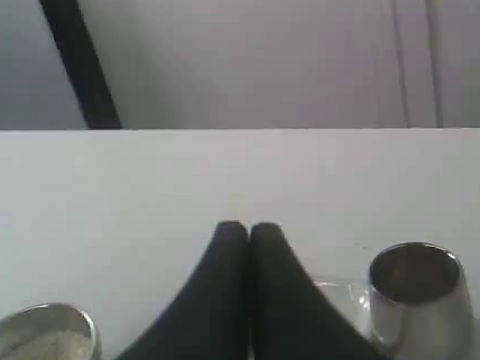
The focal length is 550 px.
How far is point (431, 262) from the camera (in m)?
0.447
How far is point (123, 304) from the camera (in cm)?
58.5
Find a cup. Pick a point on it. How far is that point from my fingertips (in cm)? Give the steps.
Where the fingertips would meet: pixel (241, 260), depth ≈ 12.0 cm
Cup: pixel (420, 305), depth ≈ 40.0 cm
Ahead = object depth - fingertip depth = 40.0 - 12.0 = 28.0 cm
Right of the fingertips ≈ 12.7 cm
Down from the fingertips ≈ 10.6 cm
Total distance = √(ahead² + right² + down²) = √(28.0² + 12.7² + 10.6²) = 32.5 cm
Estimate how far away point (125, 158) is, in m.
0.904
